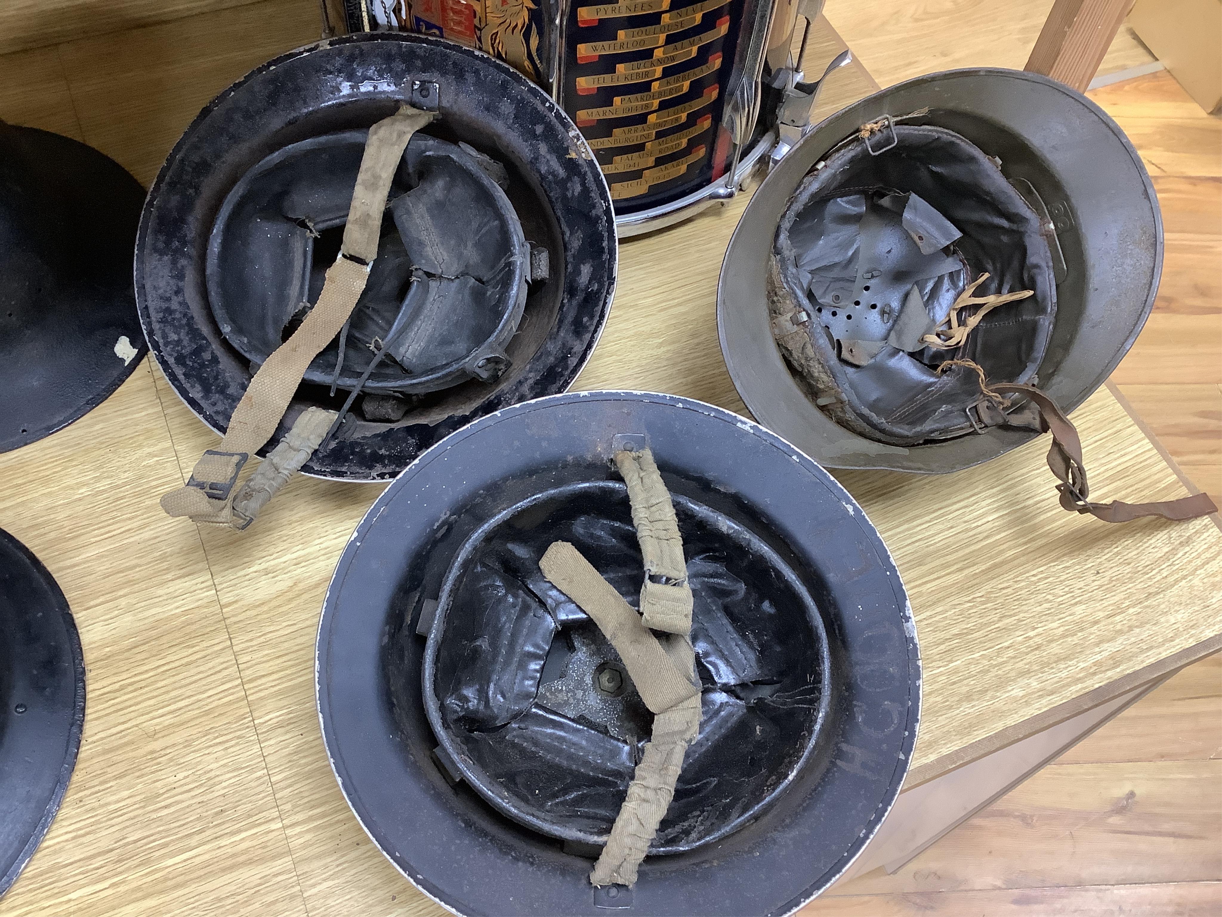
[request] How far into the scene is the brodie helmet at pixel x=367, y=261, counting from the camera? Tell me briefly.
[reply] 79.8 cm or so.
[request] In this image, is the brodie helmet at pixel x=367, y=261 narrower than 60 cm?
[reply] yep
